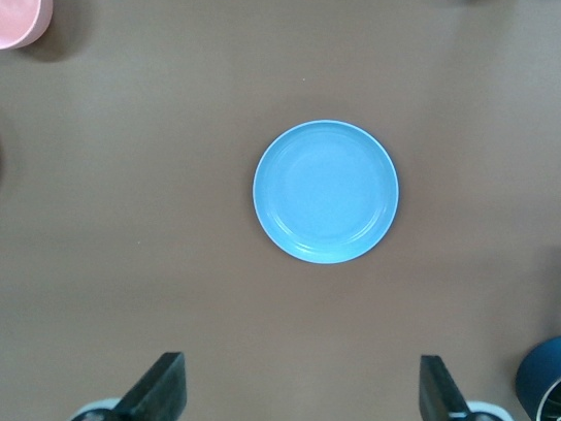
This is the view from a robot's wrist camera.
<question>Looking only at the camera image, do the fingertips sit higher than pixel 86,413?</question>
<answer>Yes.</answer>
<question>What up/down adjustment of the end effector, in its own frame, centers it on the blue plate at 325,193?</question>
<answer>5 centimeters up.</answer>
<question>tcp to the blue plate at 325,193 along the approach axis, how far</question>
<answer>41 centimeters.</answer>
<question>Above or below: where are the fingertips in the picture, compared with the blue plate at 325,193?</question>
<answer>Below.</answer>
